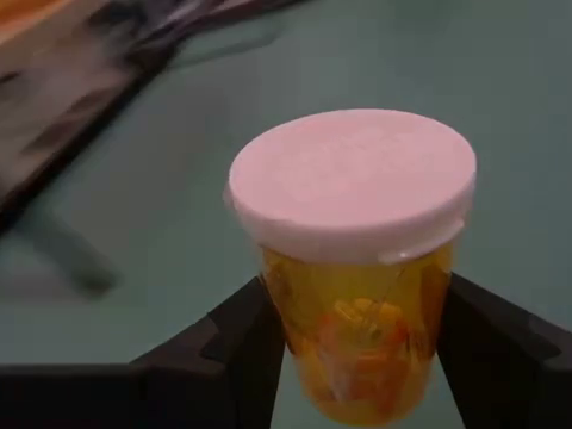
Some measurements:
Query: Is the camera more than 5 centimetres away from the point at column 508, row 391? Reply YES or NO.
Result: YES
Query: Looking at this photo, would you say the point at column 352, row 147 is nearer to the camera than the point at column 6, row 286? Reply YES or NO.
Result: YES
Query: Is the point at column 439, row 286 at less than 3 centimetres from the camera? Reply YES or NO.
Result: NO
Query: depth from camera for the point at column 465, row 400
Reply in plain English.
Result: Its depth is about 7.9 centimetres.
